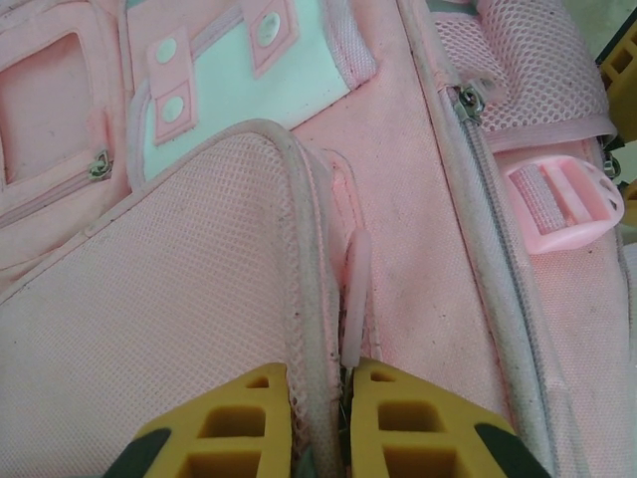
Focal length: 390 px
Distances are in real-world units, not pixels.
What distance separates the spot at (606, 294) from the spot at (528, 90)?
Roughly 77 millimetres.
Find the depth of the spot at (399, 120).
Roughly 136 millimetres.
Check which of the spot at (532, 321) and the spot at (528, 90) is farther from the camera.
The spot at (528, 90).
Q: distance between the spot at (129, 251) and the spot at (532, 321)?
Roughly 131 millimetres.
